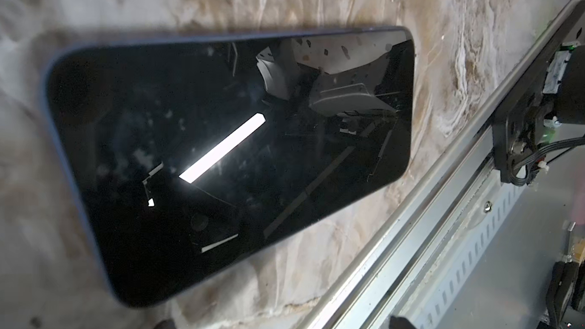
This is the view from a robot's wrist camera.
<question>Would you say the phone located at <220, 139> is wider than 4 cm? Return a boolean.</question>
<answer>True</answer>
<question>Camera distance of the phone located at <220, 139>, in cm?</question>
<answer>9.5 cm.</answer>
